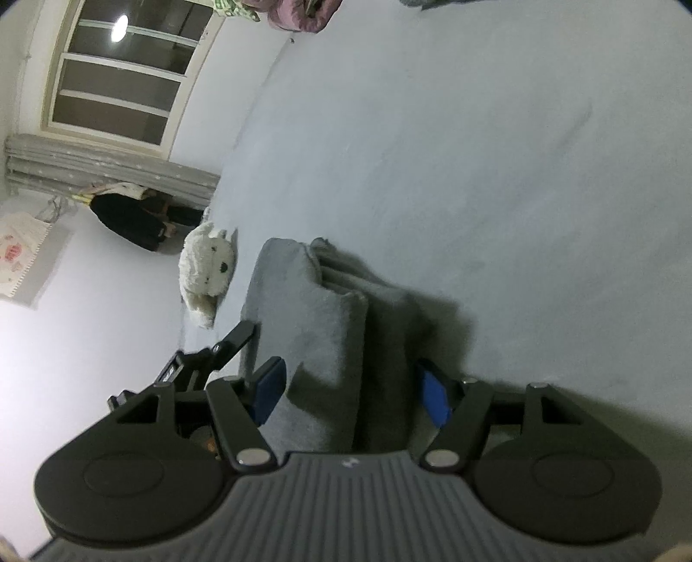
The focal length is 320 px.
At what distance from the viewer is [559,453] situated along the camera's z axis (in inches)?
1.90

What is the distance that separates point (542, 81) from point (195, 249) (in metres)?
0.629

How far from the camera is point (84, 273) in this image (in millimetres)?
1824

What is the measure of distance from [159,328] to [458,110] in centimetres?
236.4

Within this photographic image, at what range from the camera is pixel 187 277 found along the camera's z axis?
600 mm

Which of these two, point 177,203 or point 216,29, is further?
point 177,203

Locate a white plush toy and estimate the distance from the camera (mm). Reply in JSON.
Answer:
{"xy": [207, 272], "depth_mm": 607}

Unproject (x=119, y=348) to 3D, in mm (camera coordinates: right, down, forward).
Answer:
(-1535, 419, 1729)

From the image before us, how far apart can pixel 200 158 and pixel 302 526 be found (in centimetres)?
283.3

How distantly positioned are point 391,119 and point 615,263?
208 millimetres

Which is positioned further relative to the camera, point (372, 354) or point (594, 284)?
point (372, 354)

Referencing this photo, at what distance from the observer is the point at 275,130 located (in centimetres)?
61.3

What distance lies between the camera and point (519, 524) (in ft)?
0.113

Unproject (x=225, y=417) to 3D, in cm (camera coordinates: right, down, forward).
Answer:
(-3.0, 3.2, 7.0)

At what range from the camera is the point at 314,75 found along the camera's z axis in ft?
1.576

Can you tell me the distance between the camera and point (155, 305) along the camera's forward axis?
6.869 ft

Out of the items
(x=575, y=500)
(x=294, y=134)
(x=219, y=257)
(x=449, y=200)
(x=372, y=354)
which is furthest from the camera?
(x=219, y=257)

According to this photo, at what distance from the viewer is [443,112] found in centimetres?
18.5
